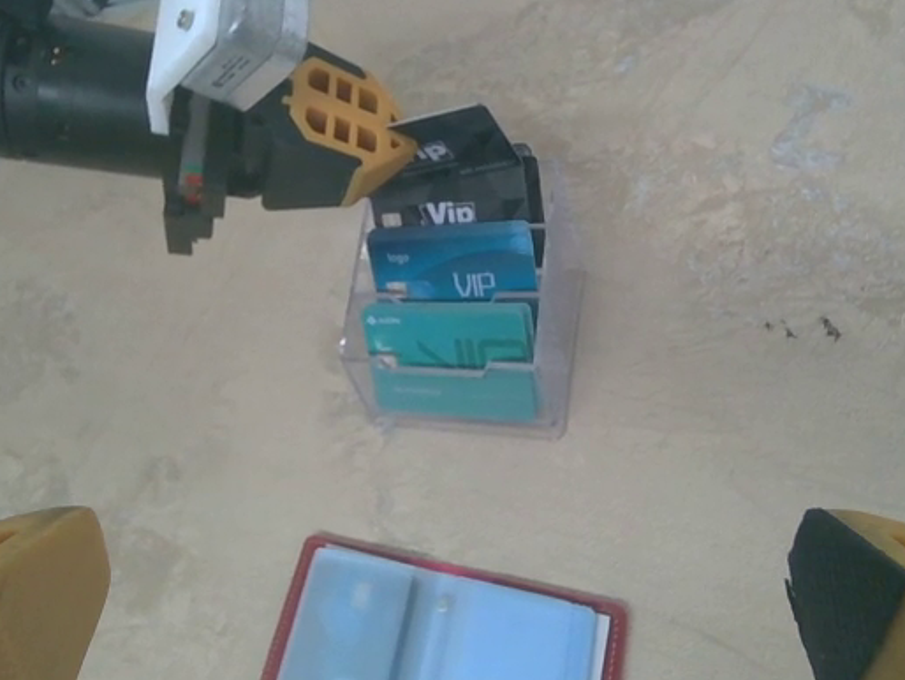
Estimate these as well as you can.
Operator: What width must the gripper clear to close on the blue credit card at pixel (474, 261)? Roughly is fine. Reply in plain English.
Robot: To fit around the blue credit card at pixel (474, 261), the fingers should spread 4 cm.
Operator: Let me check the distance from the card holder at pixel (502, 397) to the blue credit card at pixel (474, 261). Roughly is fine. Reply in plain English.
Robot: The card holder at pixel (502, 397) and the blue credit card at pixel (474, 261) are 7 cm apart.
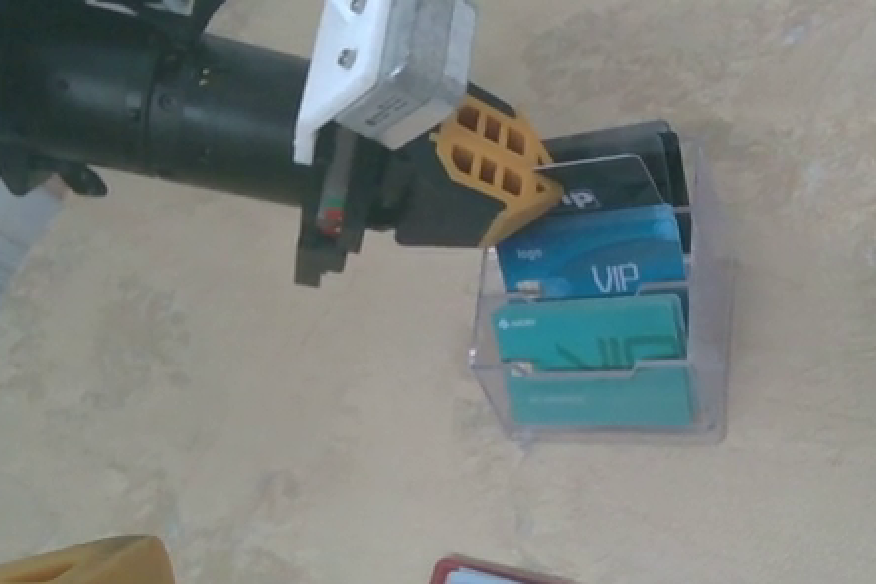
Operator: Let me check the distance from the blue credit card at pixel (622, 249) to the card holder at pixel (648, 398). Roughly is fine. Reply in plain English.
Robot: The blue credit card at pixel (622, 249) and the card holder at pixel (648, 398) are 6 cm apart.
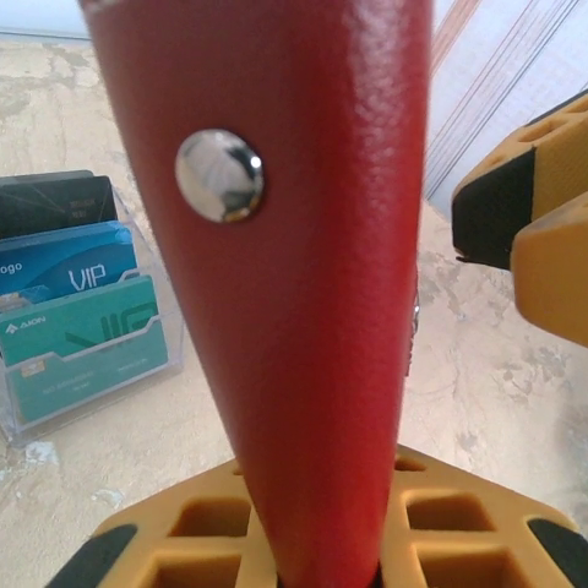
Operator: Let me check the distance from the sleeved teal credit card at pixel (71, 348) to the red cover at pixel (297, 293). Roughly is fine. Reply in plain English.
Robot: The sleeved teal credit card at pixel (71, 348) and the red cover at pixel (297, 293) are 26 cm apart.
